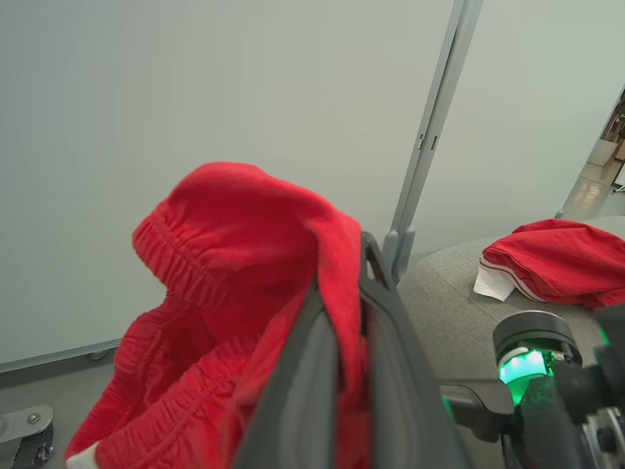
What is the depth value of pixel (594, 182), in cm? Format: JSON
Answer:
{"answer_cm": 342.7}
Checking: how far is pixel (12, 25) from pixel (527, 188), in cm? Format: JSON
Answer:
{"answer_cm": 132.7}
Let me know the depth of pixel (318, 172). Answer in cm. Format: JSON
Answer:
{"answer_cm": 63.9}
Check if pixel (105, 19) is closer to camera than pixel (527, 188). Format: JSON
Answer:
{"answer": true}
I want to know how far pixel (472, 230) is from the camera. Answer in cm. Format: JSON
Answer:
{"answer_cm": 102.9}
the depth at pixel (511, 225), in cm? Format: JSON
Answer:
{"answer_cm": 113.9}
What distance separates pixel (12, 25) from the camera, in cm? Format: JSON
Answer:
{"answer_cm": 35.2}
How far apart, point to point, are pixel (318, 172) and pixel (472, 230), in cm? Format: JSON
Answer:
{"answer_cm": 66.6}
